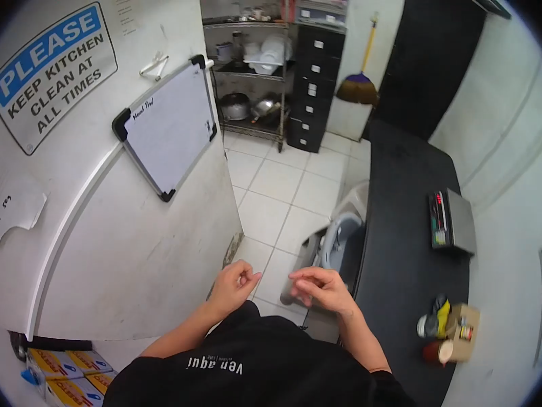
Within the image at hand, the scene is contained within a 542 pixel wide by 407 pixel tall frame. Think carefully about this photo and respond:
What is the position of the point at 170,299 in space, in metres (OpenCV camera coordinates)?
(-0.436, 0.415, 0.759)

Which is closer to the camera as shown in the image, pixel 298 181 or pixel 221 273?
pixel 221 273

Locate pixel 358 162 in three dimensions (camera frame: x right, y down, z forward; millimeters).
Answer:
(966, -460, 2126)

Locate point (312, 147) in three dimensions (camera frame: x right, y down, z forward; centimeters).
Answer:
(43.1, -58.2, 208.9)

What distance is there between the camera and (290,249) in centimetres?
159.7

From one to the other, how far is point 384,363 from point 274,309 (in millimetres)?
1089

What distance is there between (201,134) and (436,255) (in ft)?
3.62

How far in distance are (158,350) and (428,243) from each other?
1.10 meters

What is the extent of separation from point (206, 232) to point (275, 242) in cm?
78.2

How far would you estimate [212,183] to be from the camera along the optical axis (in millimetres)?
834

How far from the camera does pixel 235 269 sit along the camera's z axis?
36.4 cm

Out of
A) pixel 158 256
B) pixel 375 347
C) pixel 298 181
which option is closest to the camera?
pixel 375 347

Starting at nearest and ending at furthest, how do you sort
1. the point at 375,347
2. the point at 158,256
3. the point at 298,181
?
1. the point at 375,347
2. the point at 158,256
3. the point at 298,181

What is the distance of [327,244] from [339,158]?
4.913 feet

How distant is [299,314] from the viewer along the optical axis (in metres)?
1.31

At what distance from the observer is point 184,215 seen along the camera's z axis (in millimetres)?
687

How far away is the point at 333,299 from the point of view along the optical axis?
0.32m

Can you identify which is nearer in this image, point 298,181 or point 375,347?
point 375,347

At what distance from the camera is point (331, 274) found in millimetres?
328

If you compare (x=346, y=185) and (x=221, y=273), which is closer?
(x=221, y=273)

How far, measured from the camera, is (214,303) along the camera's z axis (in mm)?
346

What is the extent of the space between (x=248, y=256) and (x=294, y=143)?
48.77 inches

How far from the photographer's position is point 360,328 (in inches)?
12.49
